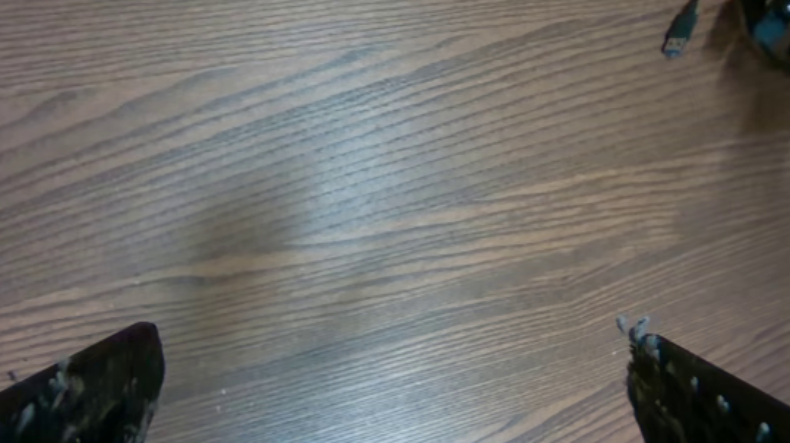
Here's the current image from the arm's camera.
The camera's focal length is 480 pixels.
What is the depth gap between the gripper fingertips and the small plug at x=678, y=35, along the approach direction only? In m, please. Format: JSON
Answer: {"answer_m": 0.335}
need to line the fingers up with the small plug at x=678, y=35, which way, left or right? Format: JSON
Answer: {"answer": "right"}
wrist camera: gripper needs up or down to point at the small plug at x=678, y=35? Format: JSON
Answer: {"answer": "up"}
